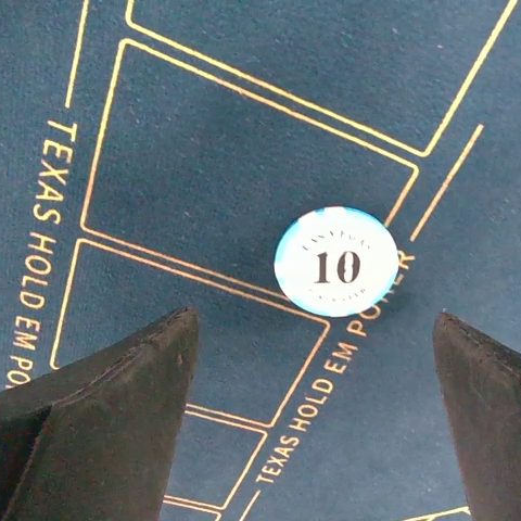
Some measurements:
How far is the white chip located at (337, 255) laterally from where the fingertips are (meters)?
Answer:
right 0.008 m
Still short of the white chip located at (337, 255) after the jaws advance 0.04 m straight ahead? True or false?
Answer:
false
